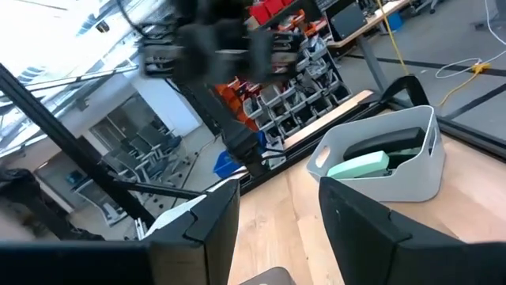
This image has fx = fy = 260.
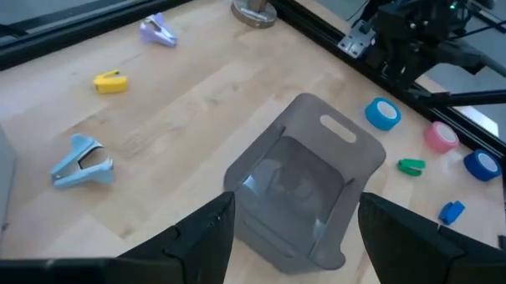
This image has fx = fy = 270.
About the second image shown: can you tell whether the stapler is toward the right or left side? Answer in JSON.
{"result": "left"}
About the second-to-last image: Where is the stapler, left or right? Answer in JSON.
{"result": "right"}
